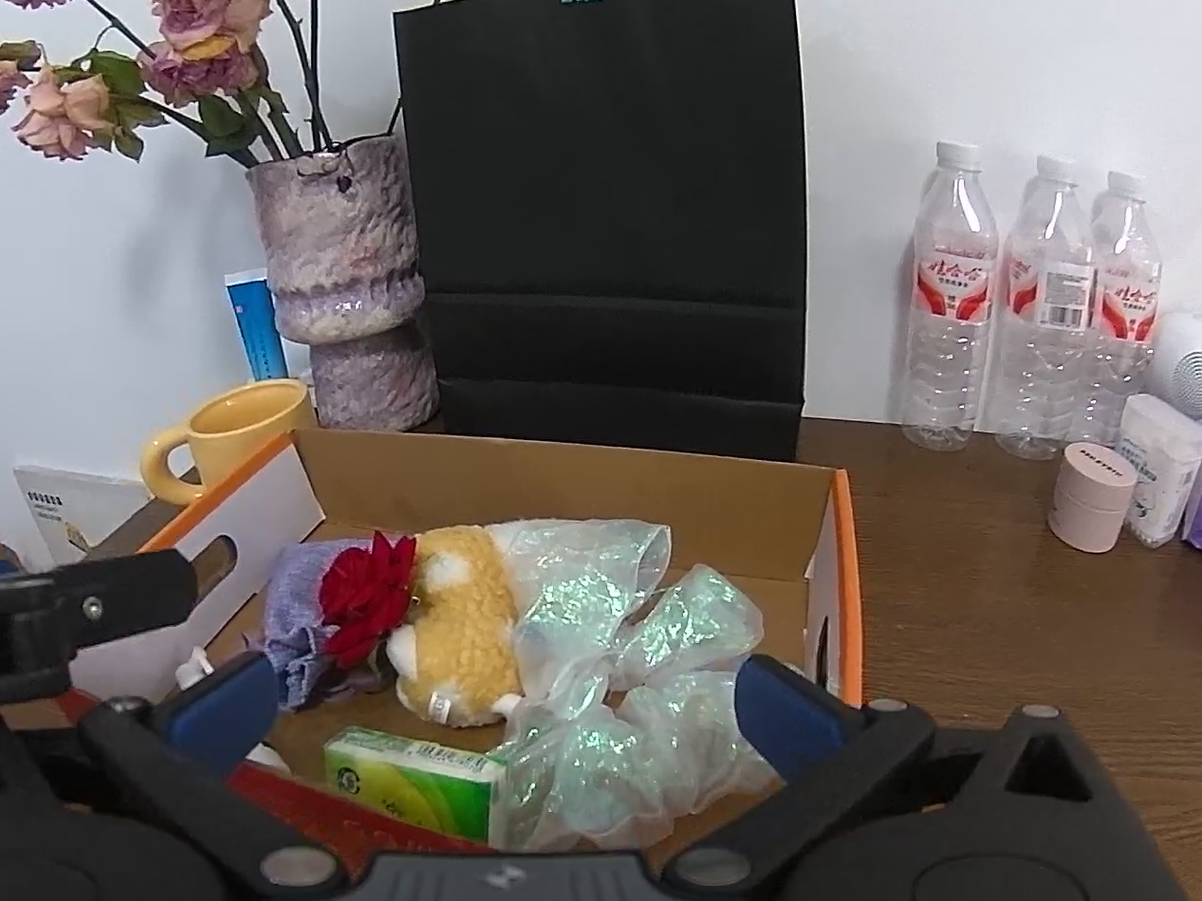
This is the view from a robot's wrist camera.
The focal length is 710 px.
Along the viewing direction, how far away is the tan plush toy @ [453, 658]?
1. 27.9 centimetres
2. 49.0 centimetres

1. 27.9 centimetres

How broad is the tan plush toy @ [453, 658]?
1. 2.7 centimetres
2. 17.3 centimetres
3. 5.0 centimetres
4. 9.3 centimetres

3. 5.0 centimetres

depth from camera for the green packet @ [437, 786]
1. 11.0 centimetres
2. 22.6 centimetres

2. 22.6 centimetres

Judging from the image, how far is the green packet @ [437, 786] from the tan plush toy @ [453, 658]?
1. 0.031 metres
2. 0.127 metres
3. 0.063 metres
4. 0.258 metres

3. 0.063 metres

